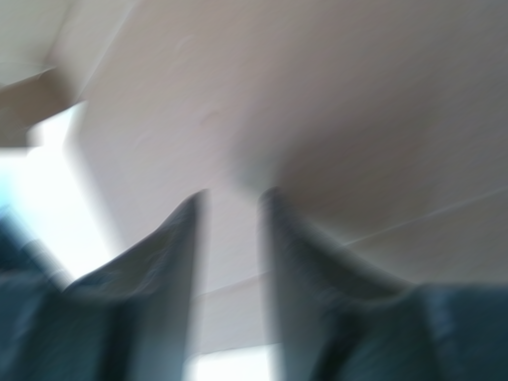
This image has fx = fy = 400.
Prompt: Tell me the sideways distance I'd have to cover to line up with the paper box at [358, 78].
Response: right by 3.8 cm

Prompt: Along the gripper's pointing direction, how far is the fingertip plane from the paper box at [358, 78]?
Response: 1.2 cm

